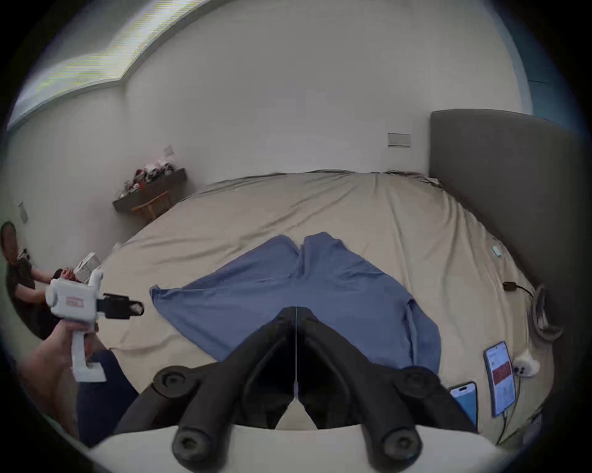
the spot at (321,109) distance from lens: 100.9 centimetres
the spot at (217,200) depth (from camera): 105.2 centimetres
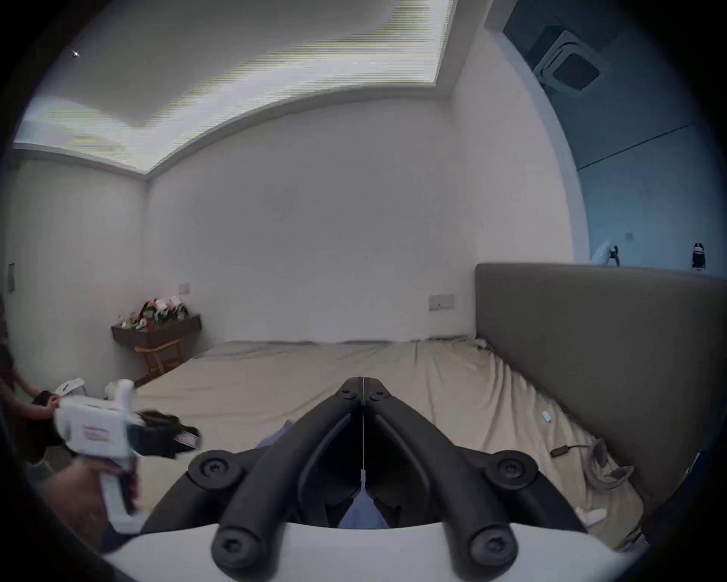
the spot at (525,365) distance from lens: 73.3 centimetres
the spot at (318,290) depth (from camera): 144.1 centimetres
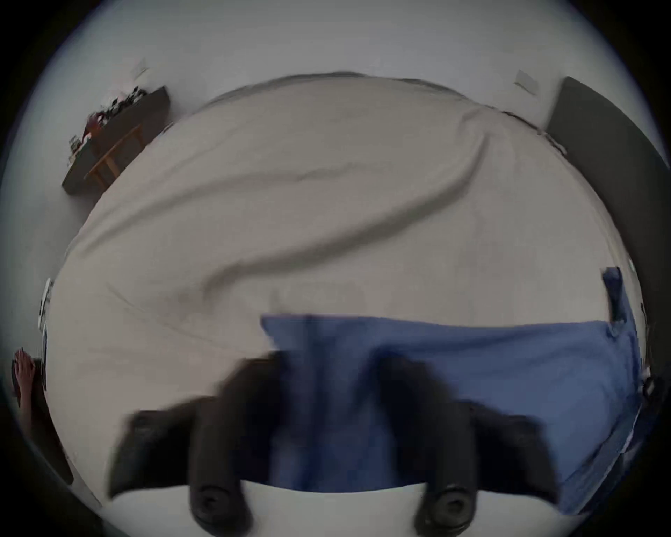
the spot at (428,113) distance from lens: 32.2 centimetres
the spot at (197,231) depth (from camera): 15.2 centimetres
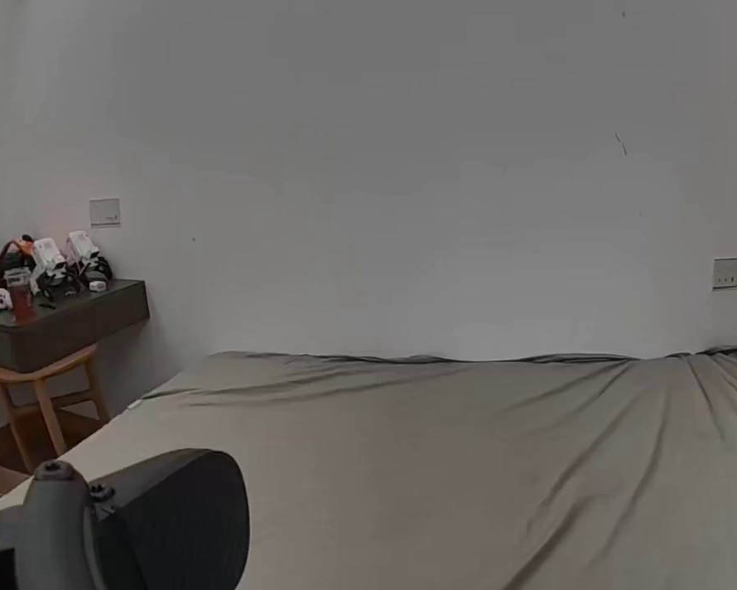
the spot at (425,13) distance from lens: 118.4 centimetres
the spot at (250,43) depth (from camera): 134.6 centimetres
